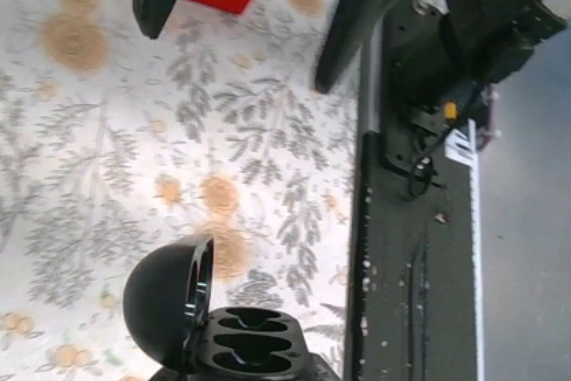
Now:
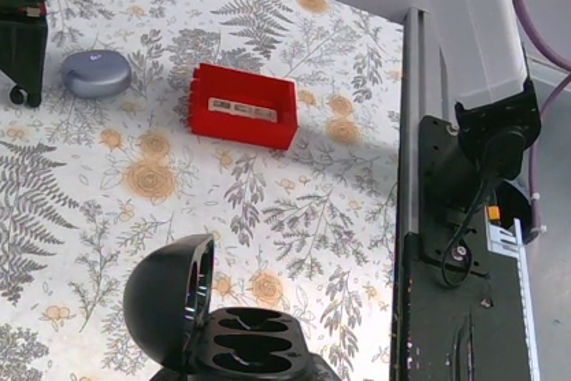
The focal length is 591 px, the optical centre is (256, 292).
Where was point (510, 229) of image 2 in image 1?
[464, 131]
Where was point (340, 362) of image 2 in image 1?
[298, 285]
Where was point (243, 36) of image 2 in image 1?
out of view
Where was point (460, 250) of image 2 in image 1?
[425, 159]
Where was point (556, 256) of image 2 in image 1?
[504, 165]
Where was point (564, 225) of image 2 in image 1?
[514, 130]
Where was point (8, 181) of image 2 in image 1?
out of view
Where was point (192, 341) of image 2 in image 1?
on the gripper
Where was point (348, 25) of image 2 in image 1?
out of view
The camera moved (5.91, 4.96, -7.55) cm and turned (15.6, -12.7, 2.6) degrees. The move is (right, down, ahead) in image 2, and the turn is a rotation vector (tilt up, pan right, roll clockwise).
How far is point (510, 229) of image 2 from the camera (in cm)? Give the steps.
Same point in image 1: (464, 131)
Lens distortion: small
With the camera's turn undone = (464, 131) rotated by (-15.6, 12.7, -2.6) degrees = (610, 275)
Shift in x = 610 − 510 = 100 px
Pixels from centre = 610 − 256 = 354 px
Depth = (focal length × move right − pixels from centre × move ahead) / shift = (591 × 5.91 − 354 × (-7.55)) / 100 = (3492.81 − (-2672.7)) / 100 = 6165.51 / 100 = 61.7 cm
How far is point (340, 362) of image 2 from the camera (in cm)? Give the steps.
Same point in image 1: (298, 285)
Lens distortion: small
With the camera's turn undone = (298, 285) rotated by (-15.6, 12.7, -2.6) degrees = (442, 448)
Shift in x = 442 − 340 = 102 px
Pixels from centre = 442 − 256 = 186 px
Depth = (focal length × move right − pixels from centre × move ahead) / shift = (591 × 5.91 − 186 × (-7.55)) / 102 = (3492.81 − (-1404.3)) / 102 = 4897.11 / 102 = 48.0 cm
